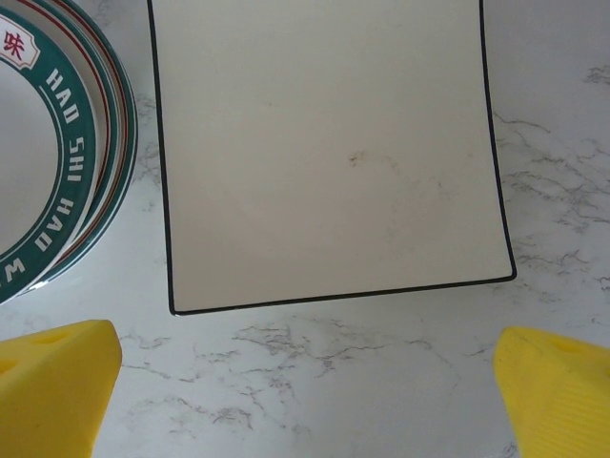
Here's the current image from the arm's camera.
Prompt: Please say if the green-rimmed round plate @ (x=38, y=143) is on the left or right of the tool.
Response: left

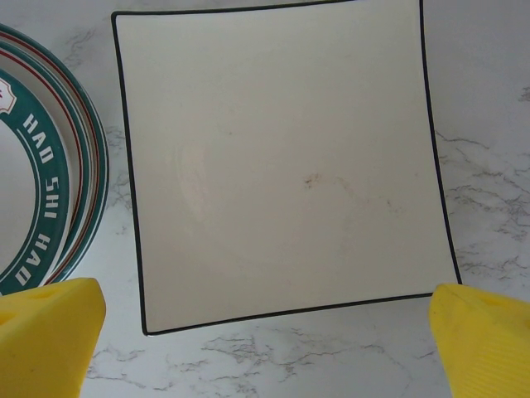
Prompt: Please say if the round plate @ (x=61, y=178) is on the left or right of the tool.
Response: left

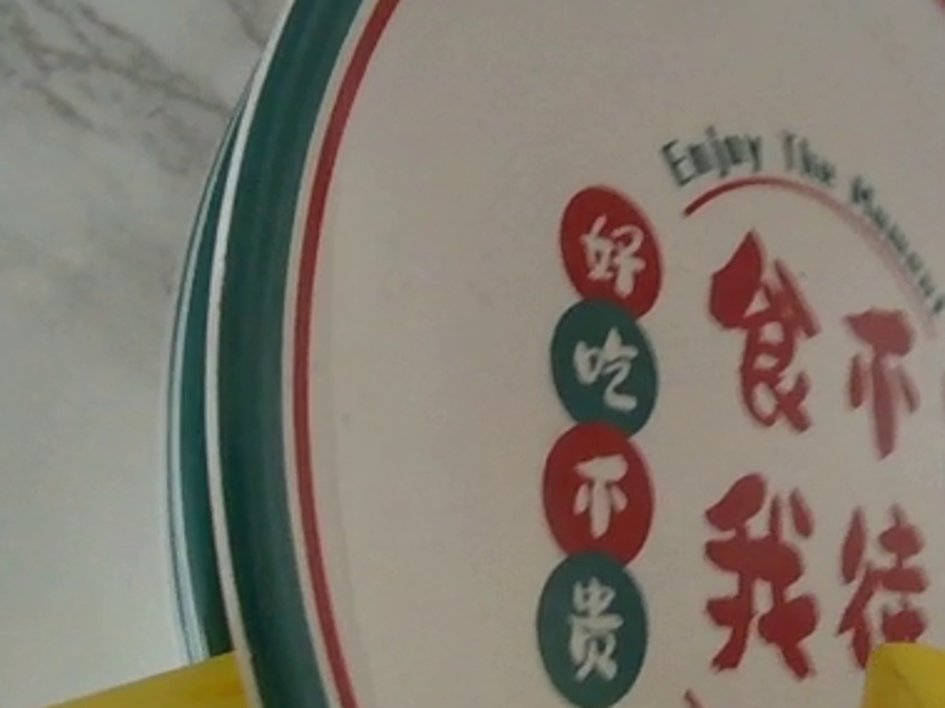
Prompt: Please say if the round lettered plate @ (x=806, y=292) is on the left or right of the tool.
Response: right

